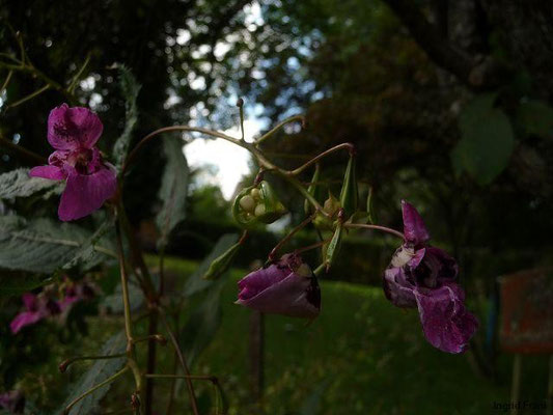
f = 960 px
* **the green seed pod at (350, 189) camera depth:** 26.8 cm
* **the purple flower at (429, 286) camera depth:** 24.5 cm
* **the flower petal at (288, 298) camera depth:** 25.1 cm
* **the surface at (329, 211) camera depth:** 26.8 cm
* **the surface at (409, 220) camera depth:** 25.1 cm
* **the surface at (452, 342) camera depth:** 24.1 cm
